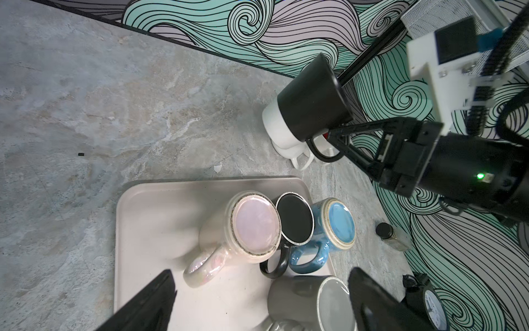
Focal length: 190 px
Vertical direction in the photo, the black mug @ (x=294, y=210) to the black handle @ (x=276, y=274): down.
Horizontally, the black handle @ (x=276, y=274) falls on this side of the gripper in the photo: right
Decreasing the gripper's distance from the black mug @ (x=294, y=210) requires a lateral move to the right.
